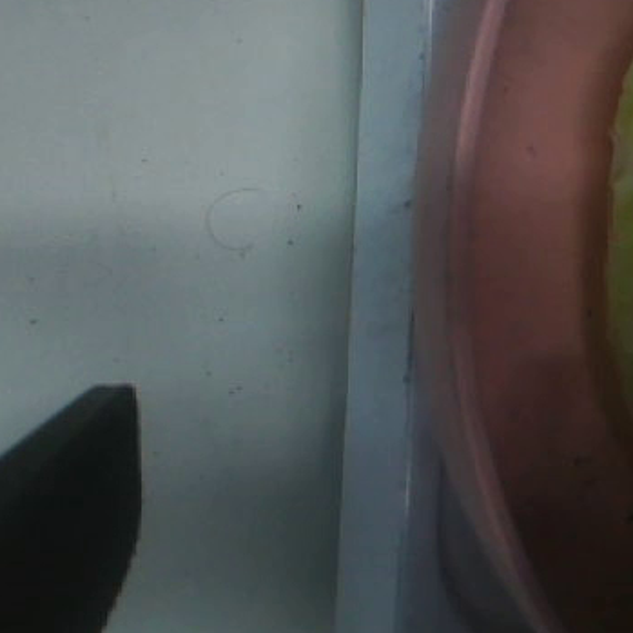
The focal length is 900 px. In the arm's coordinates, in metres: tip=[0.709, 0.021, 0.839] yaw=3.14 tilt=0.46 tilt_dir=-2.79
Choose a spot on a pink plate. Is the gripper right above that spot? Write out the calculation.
Pink plate: pixel (514, 374)
Going straight down, the gripper lands at: (217, 271)
Error right in the picture ≈ 0.034 m
Error up in the picture ≈ -0.006 m
Picture right, in the arm's axes = (cos(yaw), sin(yaw)) = (cos(3.14), sin(3.14)) = (-1.000, 0.002)
Picture up, in the arm's axes = (-sin(yaw), cos(yaw)) = (-0.002, -1.000)
Move = error right × picture right + error up × picture up = 0.034 × (-1.000, 0.002) + (-0.006) × (-0.002, -1.000) = (-0.034, 0.006) m
Goal = tip + move = (0.709, 0.021) + (-0.034, 0.006) = (0.675, 0.027) m
Distance to move = √((-0.034)² + 0.006²) = 0.035 m
Lined up (within 0.02 m)? 0.035 ≥ 0.02, so no
